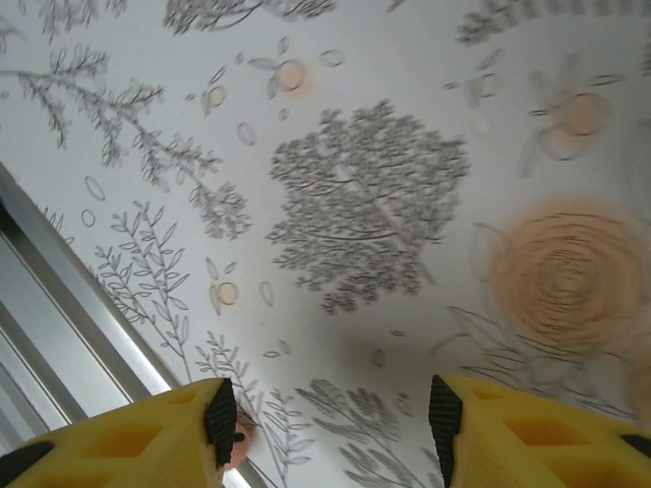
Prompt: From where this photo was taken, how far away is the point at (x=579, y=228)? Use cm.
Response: 10.2 cm

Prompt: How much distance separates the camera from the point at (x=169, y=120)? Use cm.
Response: 13.4 cm

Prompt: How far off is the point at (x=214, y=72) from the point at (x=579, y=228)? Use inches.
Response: 4.6 in

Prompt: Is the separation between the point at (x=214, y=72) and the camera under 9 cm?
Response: No

